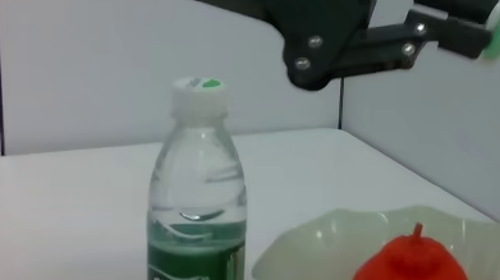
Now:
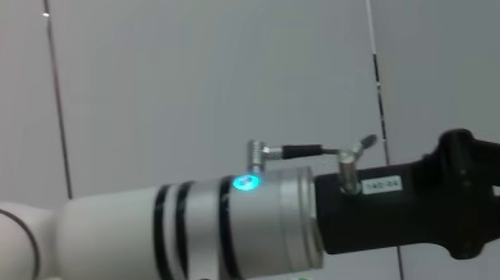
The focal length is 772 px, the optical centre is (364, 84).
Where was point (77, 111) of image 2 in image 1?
out of view
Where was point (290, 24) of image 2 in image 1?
out of view
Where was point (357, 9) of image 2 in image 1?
out of view
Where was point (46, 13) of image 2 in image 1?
out of view
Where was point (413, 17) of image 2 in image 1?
out of view
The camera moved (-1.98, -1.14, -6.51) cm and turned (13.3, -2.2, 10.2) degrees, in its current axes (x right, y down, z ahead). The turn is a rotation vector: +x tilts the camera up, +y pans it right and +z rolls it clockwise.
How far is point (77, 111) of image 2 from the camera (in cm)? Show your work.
In image 1: out of view, so can't triangulate
Depth by eye ≈ 88.6 cm
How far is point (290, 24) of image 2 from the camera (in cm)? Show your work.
In image 1: out of view, so can't triangulate
Depth by eye ≈ 100.3 cm
